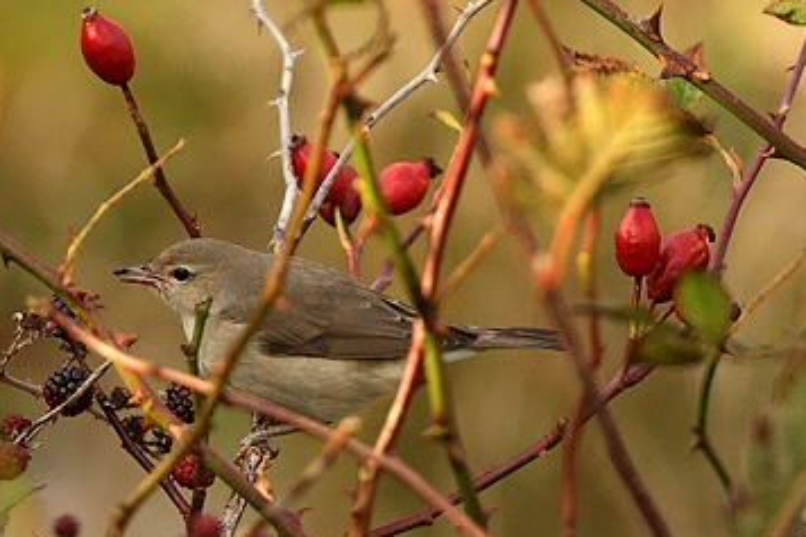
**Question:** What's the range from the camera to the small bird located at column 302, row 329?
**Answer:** Approximately 0.751 metres

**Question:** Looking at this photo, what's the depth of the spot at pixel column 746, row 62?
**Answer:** Approximately 0.909 metres

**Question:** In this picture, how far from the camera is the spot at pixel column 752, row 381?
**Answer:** Approximately 0.953 metres

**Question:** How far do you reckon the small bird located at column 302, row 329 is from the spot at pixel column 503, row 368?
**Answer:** Approximately 0.254 metres

